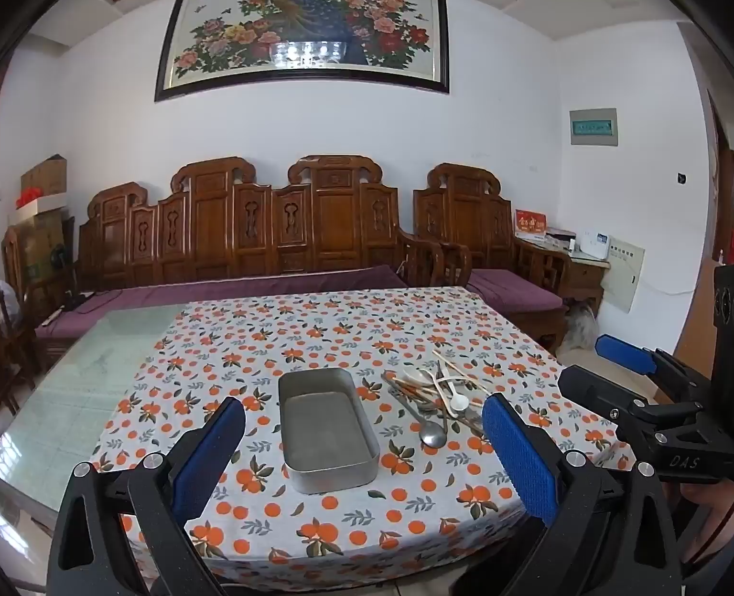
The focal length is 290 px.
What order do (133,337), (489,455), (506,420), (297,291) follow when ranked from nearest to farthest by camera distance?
(506,420) → (489,455) → (133,337) → (297,291)

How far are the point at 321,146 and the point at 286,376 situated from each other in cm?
142.5

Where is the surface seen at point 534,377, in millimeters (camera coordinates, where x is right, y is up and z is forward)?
(367, -168, 550)

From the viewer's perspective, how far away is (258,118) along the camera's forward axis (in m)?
1.35

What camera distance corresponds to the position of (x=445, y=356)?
0.64 metres

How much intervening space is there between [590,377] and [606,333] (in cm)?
205.6

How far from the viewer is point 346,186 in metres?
1.55

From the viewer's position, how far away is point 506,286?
1.39m

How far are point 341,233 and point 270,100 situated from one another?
0.91m

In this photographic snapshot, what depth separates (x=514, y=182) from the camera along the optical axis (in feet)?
5.80

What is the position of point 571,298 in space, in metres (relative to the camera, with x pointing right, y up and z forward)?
(1.263, 0.018, 1.497)

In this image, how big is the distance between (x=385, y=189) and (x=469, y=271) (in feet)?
2.46

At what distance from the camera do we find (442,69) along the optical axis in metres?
1.40

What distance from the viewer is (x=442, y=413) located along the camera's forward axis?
18.27 inches

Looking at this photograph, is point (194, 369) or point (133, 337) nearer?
point (194, 369)

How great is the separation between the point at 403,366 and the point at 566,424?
1.160ft

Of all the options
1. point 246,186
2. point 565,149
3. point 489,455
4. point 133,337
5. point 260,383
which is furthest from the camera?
point 565,149

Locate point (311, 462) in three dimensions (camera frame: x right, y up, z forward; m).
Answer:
(-0.077, -0.228, 0.358)

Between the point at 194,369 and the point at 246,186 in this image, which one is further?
the point at 246,186

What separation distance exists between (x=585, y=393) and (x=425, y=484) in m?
0.30

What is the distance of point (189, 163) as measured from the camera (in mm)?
1348

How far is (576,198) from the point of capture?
1.70 m

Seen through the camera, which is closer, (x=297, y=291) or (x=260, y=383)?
(x=260, y=383)
